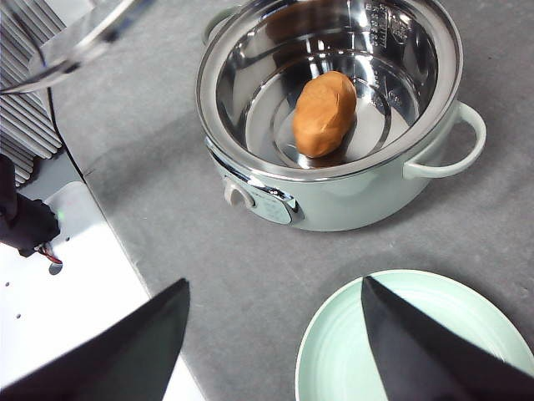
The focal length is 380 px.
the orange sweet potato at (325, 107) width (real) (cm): 5.9
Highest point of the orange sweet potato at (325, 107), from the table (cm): 10.1
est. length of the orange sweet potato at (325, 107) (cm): 8.8
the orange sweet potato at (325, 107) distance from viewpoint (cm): 36.3
